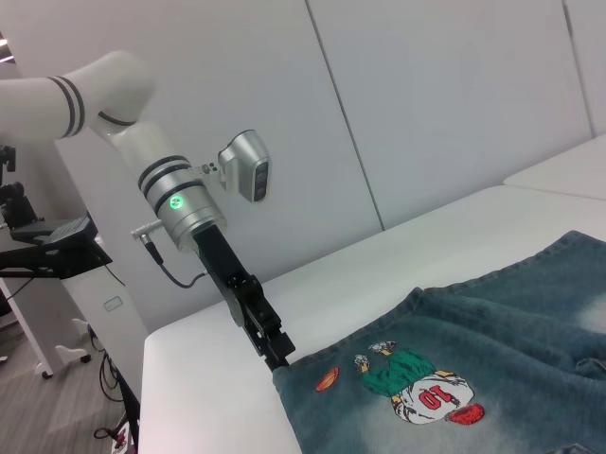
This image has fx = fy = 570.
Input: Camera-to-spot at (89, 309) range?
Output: 57.8 inches from the camera.
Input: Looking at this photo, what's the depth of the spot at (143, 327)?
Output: Close to 34.6 inches.
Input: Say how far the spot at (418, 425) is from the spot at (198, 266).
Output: It's about 20.6 inches.
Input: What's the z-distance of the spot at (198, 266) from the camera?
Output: It's about 34.2 inches away.
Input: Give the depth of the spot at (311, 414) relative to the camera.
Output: About 18.4 inches.
